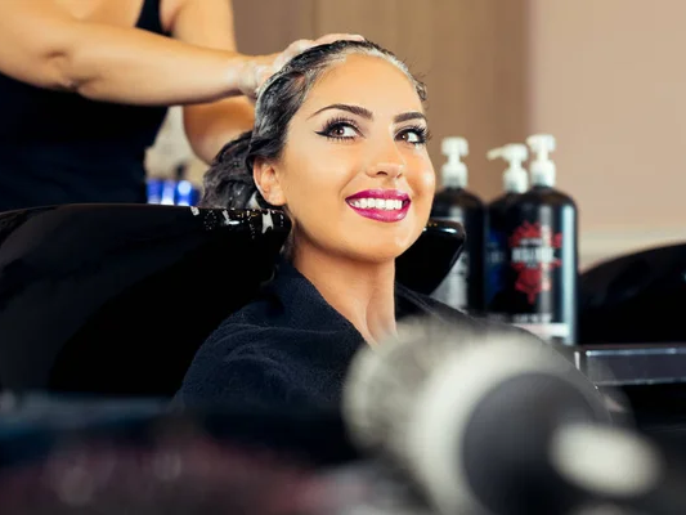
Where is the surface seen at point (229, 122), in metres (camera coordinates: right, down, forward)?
(-0.13, -0.16, 1.12)

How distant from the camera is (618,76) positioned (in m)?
1.95

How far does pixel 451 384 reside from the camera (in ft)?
0.80

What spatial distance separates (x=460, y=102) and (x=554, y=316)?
3.50 feet

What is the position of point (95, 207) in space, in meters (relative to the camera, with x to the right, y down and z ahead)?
(-0.17, -0.03, 0.63)

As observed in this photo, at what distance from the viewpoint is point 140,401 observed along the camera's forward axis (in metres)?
0.27

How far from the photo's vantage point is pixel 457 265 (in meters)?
1.20

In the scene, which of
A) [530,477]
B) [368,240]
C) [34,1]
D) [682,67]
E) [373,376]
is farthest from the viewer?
[682,67]

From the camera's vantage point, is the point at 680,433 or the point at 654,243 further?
the point at 654,243

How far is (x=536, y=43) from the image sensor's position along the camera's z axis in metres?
2.09

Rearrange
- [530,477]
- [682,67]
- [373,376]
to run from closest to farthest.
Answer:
[530,477] → [373,376] → [682,67]

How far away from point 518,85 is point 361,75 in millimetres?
1349

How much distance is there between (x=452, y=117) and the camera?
2153 mm

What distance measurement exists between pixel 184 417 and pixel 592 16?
190cm

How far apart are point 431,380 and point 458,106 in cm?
196

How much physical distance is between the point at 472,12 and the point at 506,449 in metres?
2.01

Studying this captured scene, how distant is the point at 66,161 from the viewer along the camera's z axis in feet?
3.94

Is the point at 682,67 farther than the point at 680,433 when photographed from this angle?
Yes

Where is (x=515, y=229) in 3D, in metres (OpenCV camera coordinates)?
(0.22, -0.03, 1.18)

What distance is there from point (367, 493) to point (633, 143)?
1.81 m

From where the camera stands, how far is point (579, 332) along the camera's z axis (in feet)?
4.12

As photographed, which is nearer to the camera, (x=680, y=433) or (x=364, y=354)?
(x=680, y=433)

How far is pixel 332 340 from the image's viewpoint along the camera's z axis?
2.23ft
